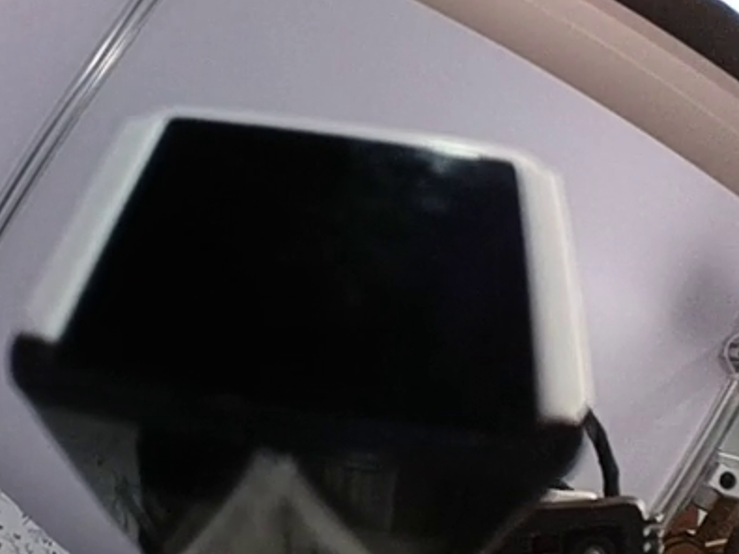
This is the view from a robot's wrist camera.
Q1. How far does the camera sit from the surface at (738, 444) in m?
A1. That's 0.754 m.

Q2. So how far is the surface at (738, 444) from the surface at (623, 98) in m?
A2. About 1.785 m apart.

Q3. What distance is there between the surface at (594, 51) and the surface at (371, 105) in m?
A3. Around 1.743 m.

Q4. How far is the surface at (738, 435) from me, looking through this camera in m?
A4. Maybe 0.759 m.

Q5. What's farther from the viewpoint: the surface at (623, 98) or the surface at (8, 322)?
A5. The surface at (623, 98) is deeper.

